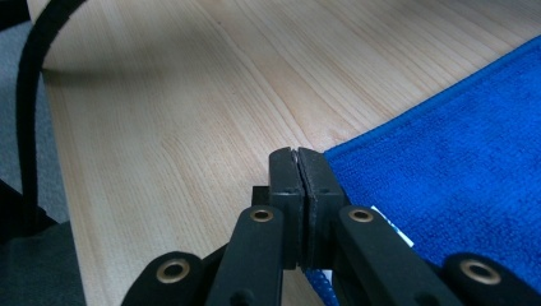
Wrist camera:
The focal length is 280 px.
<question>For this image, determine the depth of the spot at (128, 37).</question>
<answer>0.190 m.</answer>
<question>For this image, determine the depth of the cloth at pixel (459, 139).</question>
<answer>0.131 m.</answer>
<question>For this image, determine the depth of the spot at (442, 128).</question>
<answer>0.135 m.</answer>
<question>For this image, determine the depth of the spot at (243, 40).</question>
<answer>0.180 m.</answer>
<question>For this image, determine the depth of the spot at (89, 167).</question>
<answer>0.141 m.</answer>
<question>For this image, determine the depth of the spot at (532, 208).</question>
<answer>0.113 m.</answer>
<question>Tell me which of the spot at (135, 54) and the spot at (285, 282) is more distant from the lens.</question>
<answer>The spot at (135, 54).</answer>
